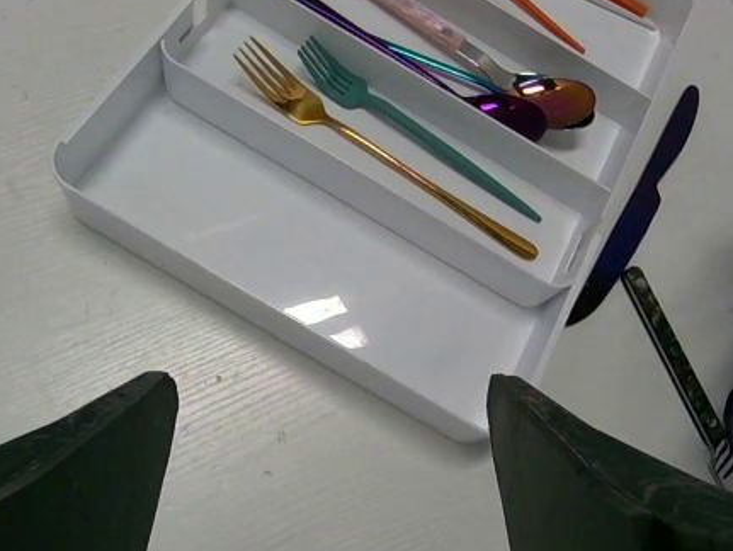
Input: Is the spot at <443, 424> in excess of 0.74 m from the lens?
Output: nope
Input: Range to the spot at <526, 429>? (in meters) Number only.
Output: 0.117
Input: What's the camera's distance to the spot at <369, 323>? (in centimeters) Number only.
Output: 37.4
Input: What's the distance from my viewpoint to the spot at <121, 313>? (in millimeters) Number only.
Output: 349
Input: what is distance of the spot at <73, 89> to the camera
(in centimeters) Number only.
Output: 38.8
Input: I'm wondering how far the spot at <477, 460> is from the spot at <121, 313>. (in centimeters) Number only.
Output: 20.7
